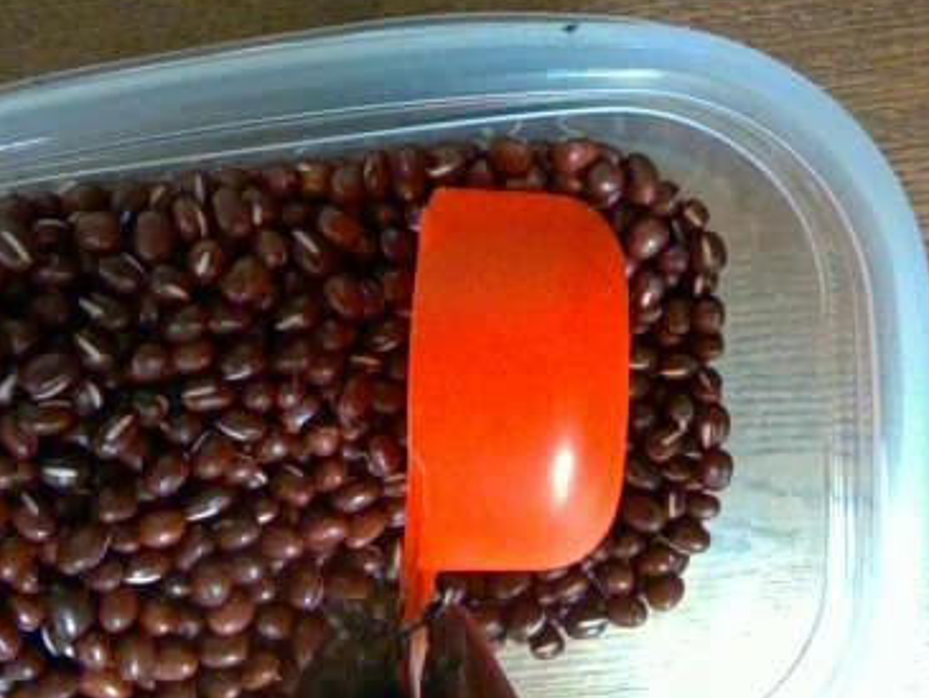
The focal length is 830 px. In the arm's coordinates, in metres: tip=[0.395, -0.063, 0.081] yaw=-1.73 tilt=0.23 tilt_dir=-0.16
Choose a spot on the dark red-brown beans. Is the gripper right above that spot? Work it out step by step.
Dark red-brown beans: pixel (123, 472)
Where the gripper would land: (417, 561)
Gap right in the picture ≈ -0.043 m
Gap up in the picture ≈ 0.009 m
Picture right, in the arm's axes = (cos(yaw), sin(yaw)) = (cos(-1.73), sin(-1.73)) = (-0.159, -0.987)
Picture up, in the arm's axes = (-sin(yaw), cos(yaw)) = (0.987, -0.159)
Move = gap right * picture right + gap up * picture up = -0.043 * (-0.159, -0.987) + 0.009 * (0.987, -0.159) = (0.016, 0.041) m
Goal = tip + move = (0.395, -0.063) + (0.016, 0.041) = (0.411, -0.022) m
Distance to move = sqrt(0.016^2 + 0.041^2) = 0.044 m
Lined up (within 0.02 m)? 0.044 >= 0.02, so no
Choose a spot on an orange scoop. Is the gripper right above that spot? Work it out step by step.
Orange scoop: pixel (515, 383)
Where the gripper would land: (417, 561)
Gap right in the picture ≈ 0.013 m
Gap up in the picture ≈ 0.025 m
Picture right, in the arm's axes = (cos(yaw), sin(yaw)) = (cos(-1.73), sin(-1.73)) = (-0.159, -0.987)
Picture up, in the arm's axes = (-sin(yaw), cos(yaw)) = (0.987, -0.159)
Move = gap right * picture right + gap up * picture up = 0.013 * (-0.159, -0.987) + 0.025 * (0.987, -0.159) = (0.023, -0.017) m
Goal = tip + move = (0.395, -0.063) + (0.023, -0.017) = (0.418, -0.080) m
Distance to move = sqrt(0.023^2 + (-0.017)^2) = 0.029 m
Lined up (within 0.02 m)? 0.029 >= 0.02, so no
